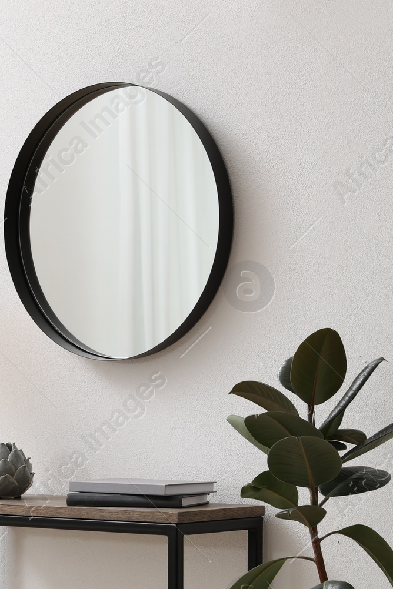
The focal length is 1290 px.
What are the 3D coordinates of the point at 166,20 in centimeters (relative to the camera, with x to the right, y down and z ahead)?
(-7, -60, 292)

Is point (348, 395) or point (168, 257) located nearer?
point (348, 395)

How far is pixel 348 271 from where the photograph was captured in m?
2.67

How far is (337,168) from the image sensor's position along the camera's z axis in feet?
8.87

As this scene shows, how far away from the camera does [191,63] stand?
2881 millimetres

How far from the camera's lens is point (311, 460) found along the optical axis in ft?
7.33

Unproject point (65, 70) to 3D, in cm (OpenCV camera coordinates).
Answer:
(-30, -51, 303)

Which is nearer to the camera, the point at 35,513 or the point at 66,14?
the point at 35,513

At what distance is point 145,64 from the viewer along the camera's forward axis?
116 inches

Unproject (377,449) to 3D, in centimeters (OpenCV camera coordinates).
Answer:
(36, 31, 260)

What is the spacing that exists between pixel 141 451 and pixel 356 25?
0.99 m

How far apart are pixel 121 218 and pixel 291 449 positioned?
89cm

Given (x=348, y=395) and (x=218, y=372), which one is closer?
(x=348, y=395)

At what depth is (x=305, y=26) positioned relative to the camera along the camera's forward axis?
276 cm

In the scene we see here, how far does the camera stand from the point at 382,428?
2498 mm

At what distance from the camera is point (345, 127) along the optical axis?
2.70 metres

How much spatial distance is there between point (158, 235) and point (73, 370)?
0.37 metres

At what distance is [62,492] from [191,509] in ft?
1.76

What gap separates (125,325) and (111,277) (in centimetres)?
12

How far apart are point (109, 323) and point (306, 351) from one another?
678mm

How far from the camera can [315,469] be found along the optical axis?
2.25 m
